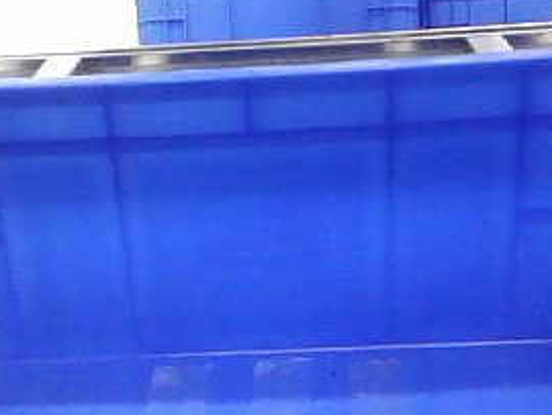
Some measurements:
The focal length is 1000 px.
- How far are the surface at (213, 76) and the surface at (283, 99) from each other?
a) 36 mm
b) 75 mm
c) 160 mm
d) 338 mm
- a
- From the camera's point of view, is the surface at (405, 121) more than 330 mm away?
a) No
b) Yes
- b
- Let me know the depth of the surface at (485, 252).
a) 526 mm
b) 306 mm
- a
- What's the as-the-crow-flies distance from the surface at (411, 364) to the surface at (405, 121)?
a) 194 mm
b) 129 mm
- b
- how far apart the surface at (485, 252) and the surface at (207, 74)
a) 332 mm
b) 170 mm
c) 87 mm
- b
- The surface at (411, 364) — depth?
a) 1098 mm
b) 531 mm
- b
- What's the range from the camera to the surface at (213, 76)?
a) 493 mm
b) 160 mm
c) 281 mm
- a
